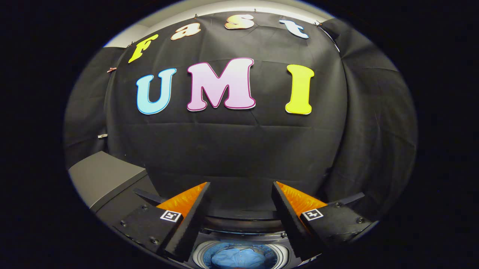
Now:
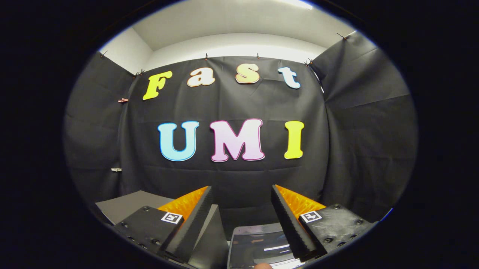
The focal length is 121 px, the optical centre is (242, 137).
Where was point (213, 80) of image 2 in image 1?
[198, 30]
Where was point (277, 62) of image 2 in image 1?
[279, 17]
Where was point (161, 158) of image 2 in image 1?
[137, 114]
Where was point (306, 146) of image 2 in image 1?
[316, 100]
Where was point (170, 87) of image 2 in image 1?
[154, 45]
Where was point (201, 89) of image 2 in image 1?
[184, 40]
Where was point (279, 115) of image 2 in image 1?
[279, 57]
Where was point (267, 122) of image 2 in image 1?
[262, 63]
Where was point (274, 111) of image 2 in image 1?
[271, 53]
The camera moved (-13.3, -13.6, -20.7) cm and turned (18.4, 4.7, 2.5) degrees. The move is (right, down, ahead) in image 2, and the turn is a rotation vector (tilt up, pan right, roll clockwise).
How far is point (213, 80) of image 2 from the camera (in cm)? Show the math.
Same point in image 1: (198, 30)
Lens distortion: too large to triangulate
Estimated depth ≈ 81.5 cm
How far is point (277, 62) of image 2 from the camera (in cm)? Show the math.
Same point in image 1: (279, 17)
Lens distortion: too large to triangulate
Estimated depth ≈ 90.1 cm
